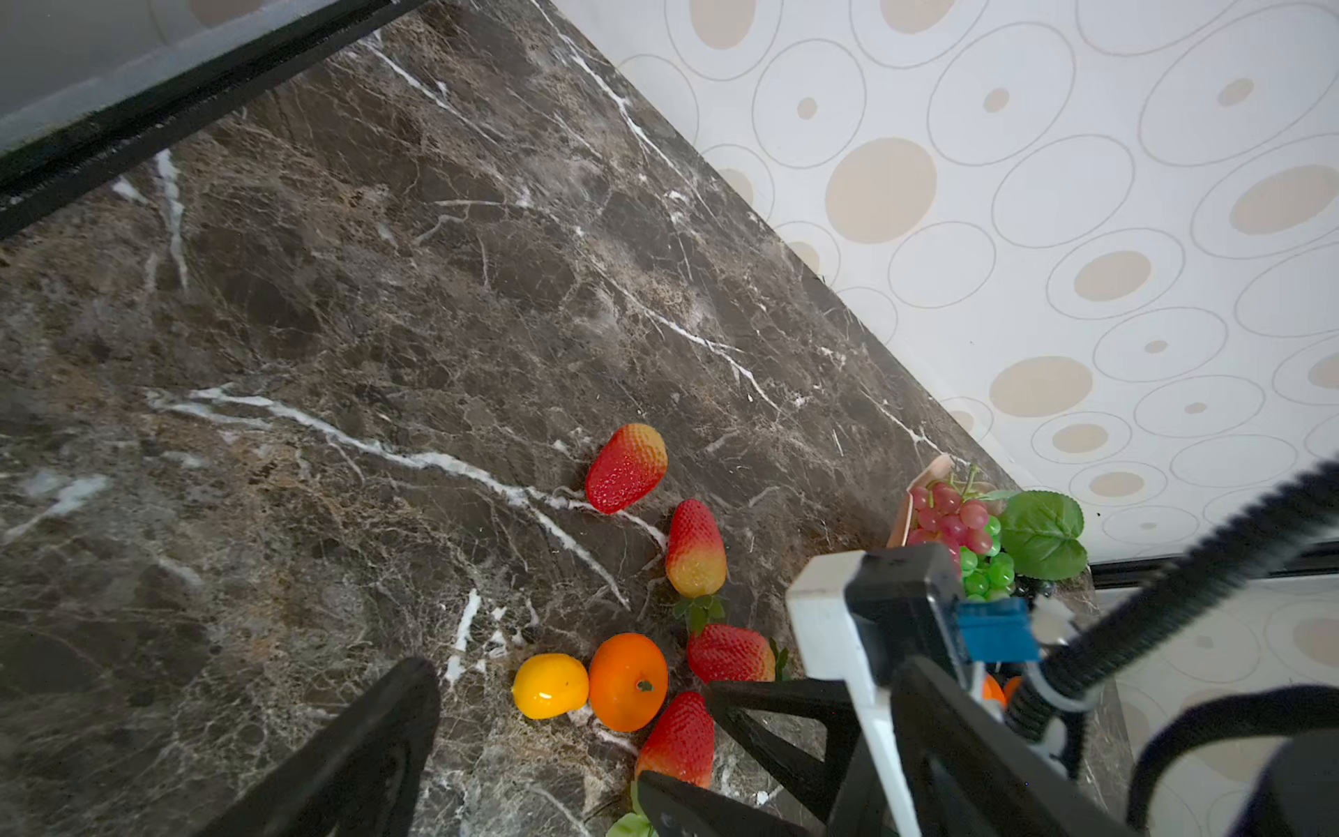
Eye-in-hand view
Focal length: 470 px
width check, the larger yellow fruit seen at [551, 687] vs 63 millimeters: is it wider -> No
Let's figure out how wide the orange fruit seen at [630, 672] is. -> Best guess: 4.1 centimeters.
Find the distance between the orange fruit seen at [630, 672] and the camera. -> About 23.9 centimeters from the camera.
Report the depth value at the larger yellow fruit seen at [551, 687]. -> That's 22.2 centimeters.
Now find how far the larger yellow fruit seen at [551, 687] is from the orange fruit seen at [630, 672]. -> They're about 4.0 centimeters apart.
